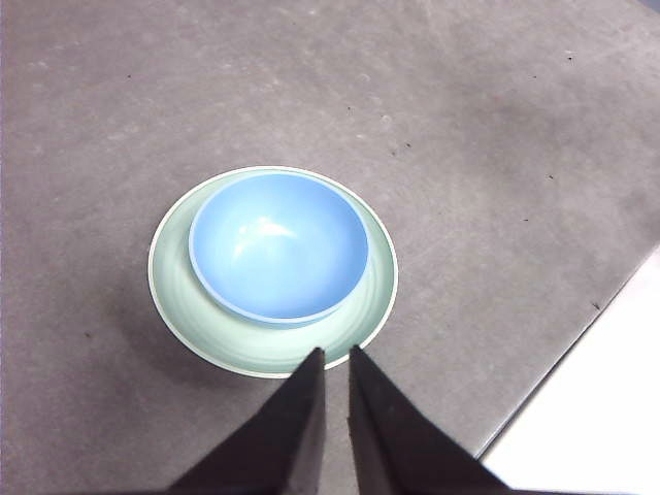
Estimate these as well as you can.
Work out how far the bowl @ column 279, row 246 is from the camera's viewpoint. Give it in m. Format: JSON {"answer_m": 0.407}
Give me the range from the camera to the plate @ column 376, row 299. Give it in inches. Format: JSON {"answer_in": 15.1}
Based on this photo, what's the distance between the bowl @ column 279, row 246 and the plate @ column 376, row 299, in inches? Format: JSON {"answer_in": 3.8}
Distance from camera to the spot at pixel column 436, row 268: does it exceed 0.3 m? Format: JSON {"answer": true}
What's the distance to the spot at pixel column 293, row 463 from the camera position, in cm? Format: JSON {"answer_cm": 7.9}
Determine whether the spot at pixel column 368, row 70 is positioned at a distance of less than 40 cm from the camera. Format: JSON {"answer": false}
